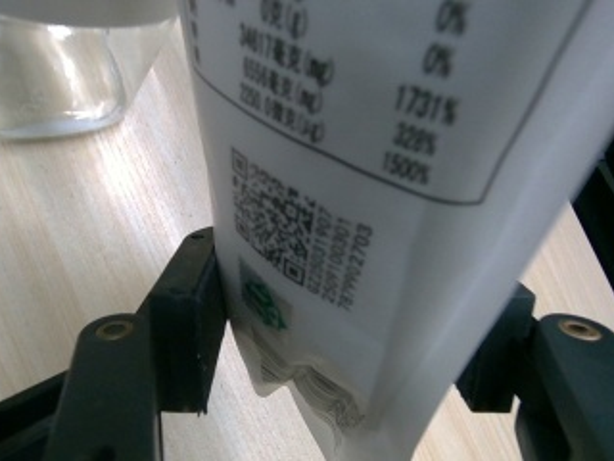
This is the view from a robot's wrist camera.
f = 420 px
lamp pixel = not in frame
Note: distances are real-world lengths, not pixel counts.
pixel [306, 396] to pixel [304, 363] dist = 0.4 in
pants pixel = no pants in this image
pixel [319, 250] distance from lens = 2.3 in
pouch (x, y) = [340, 145]
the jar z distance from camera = 6.2 in
